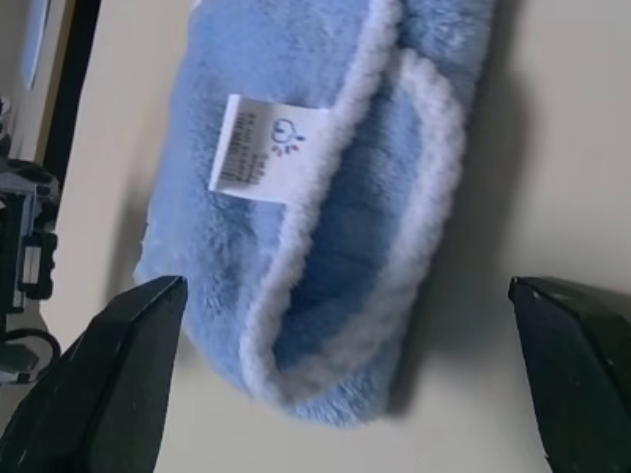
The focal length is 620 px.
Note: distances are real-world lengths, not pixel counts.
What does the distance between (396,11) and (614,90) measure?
0.06m

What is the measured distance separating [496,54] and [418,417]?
90mm

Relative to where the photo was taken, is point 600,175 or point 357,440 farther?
point 357,440

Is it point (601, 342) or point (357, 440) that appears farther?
point (357, 440)

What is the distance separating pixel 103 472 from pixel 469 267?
9.8 cm

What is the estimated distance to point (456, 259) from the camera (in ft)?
0.50

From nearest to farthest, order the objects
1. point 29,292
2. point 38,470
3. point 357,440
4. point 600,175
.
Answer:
point 38,470 → point 600,175 → point 357,440 → point 29,292

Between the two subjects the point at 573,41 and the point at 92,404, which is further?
the point at 573,41

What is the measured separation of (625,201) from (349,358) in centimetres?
7.0

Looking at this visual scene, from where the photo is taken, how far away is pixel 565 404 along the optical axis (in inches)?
3.98

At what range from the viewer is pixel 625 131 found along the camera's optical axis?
117 millimetres

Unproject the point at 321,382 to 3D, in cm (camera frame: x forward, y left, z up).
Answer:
(15.1, -0.1, -3.6)

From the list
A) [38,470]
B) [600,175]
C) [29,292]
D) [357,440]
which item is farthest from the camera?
[29,292]

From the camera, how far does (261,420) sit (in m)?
0.22

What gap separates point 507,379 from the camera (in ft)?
0.44

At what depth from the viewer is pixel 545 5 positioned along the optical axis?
0.14 m

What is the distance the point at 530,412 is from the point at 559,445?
0.03 metres

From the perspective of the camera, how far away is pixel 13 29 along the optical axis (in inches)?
70.08

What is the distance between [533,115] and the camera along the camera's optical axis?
0.14 meters

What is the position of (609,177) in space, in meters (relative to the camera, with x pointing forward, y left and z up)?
(0.119, -0.055, 0.011)

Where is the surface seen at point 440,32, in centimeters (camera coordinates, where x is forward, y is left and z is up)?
(14.9, -2.9, 4.8)

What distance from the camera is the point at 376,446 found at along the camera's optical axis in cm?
16.5

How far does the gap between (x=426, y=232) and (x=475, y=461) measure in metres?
0.05
